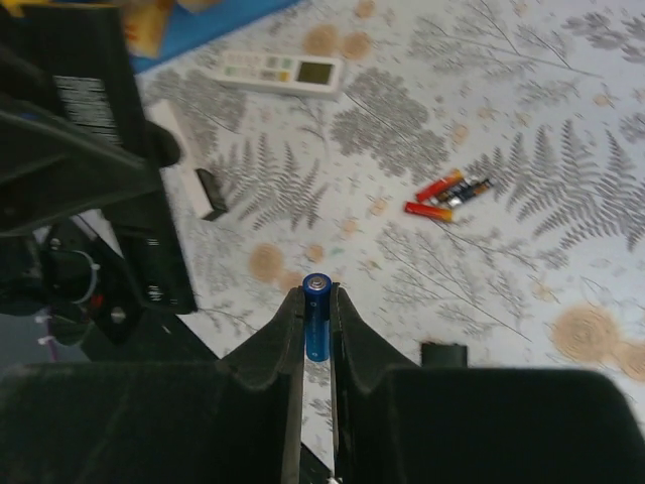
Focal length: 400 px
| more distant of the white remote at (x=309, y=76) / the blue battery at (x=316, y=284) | white remote |
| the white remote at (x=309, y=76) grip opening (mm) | 38 |
